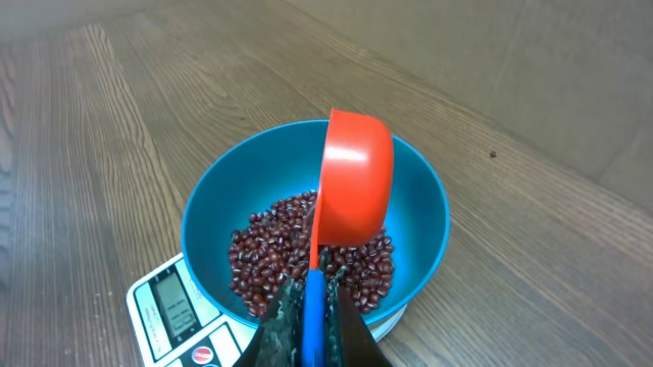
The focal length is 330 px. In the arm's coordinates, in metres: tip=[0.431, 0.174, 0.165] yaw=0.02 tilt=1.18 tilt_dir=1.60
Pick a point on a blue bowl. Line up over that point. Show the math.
Blue bowl: at (266, 169)
Spot straight below the gripper: (323, 303)
Gap right in the picture ≈ -0.051 m
Gap up in the picture ≈ 0.158 m
Picture right, in the arm's axes = (cos(yaw), sin(yaw)) = (cos(0.02), sin(0.02)) = (1.000, 0.020)
Picture up, in the arm's axes = (-sin(yaw), cos(yaw)) = (-0.020, 1.000)
Move = gap right · picture right + gap up · picture up = -0.051 · (1.000, 0.020) + 0.158 · (-0.020, 1.000) = (-0.054, 0.157) m
New position = tip + move = (0.431, 0.174) + (-0.054, 0.157) = (0.377, 0.331) m
Distance to move = √((-0.054)² + 0.157²) = 0.166 m
Lined up before moving (within 0.02 m)? 0.166 ≥ 0.02, so no
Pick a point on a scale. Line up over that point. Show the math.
Scale: at (189, 335)
Spot straight below the gripper: (323, 303)
Gap right in the picture ≈ -0.102 m
Gap up in the picture ≈ 0.042 m, ignoring height (the point only appears below the landing spot because of the viewpoint)
Picture right, in the arm's axes = (cos(yaw), sin(yaw)) = (cos(0.02), sin(0.02)) = (1.000, 0.020)
Picture up, in the arm's axes = (-sin(yaw), cos(yaw)) = (-0.020, 1.000)
Move = gap right · picture right + gap up · picture up = -0.102 · (1.000, 0.020) + 0.042 · (-0.020, 1.000) = (-0.103, 0.040) m
New position = tip + move = (0.431, 0.174) + (-0.103, 0.040) = (0.328, 0.214) m
Distance to move = √((-0.103)² + 0.040²) = 0.110 m
Lined up before moving (within 0.02 m)? 0.110 ≥ 0.02, so no
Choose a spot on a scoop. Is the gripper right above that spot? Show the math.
Scoop: at (352, 200)
Spot straight below the gripper: (323, 303)
Gap right in the picture ≈ 0.011 m
Gap up in the picture ≈ 0.044 m
Picture right, in the arm's axes = (cos(yaw), sin(yaw)) = (cos(0.02), sin(0.02)) = (1.000, 0.020)
Picture up, in the arm's axes = (-sin(yaw), cos(yaw)) = (-0.020, 1.000)
Move = gap right · picture right + gap up · picture up = 0.011 · (1.000, 0.020) + 0.044 · (-0.020, 1.000) = (0.010, 0.044) m
New position = tip + move = (0.431, 0.174) + (0.010, 0.044) = (0.441, 0.218) m
Distance to move = √(0.010² + 0.044²) = 0.045 m
Lined up (within 0.02 m)? 0.045 ≥ 0.02, so no
